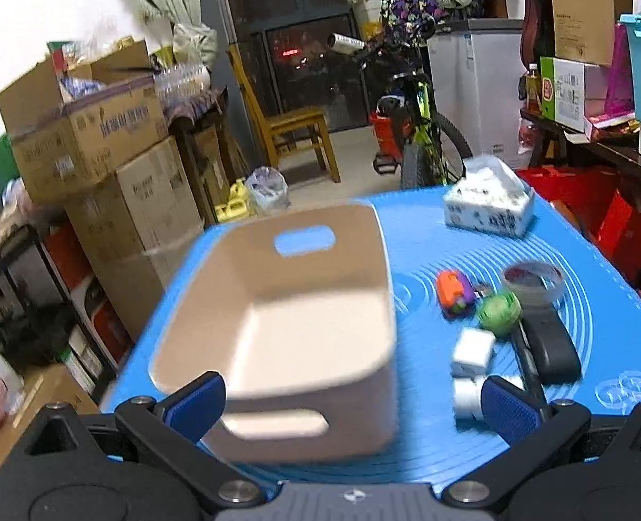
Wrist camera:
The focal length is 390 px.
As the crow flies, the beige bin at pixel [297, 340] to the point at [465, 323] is 0.2 meters.
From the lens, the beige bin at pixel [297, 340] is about 0.5 meters away.
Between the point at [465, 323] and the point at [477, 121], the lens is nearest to the point at [465, 323].
